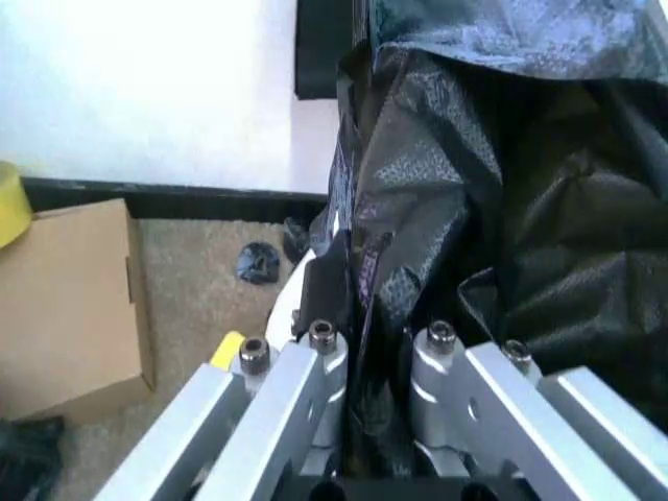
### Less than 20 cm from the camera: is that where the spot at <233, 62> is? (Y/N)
N.

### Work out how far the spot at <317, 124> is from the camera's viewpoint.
~43.0 cm.

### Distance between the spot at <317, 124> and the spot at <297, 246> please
~14.8 cm.

